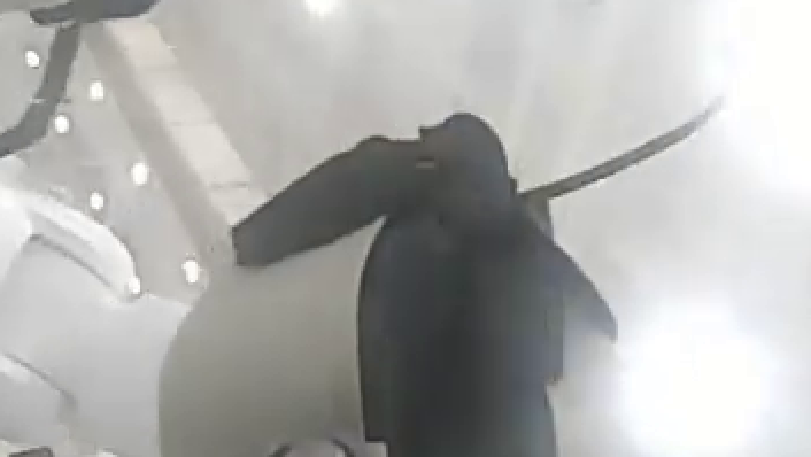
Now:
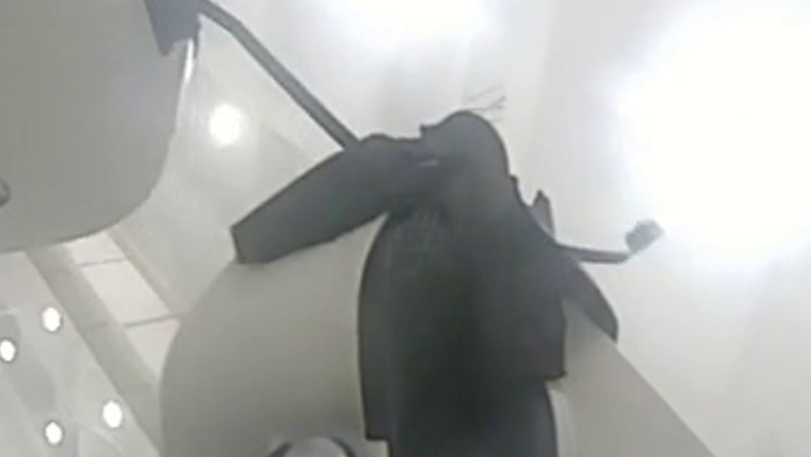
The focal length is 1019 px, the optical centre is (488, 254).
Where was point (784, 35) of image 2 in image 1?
out of view
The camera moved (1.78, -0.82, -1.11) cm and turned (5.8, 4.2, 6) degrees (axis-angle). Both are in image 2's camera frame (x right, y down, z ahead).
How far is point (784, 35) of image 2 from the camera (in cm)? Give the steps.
Match in image 1: out of view, so can't triangulate
Estimated depth ≈ 402.8 cm
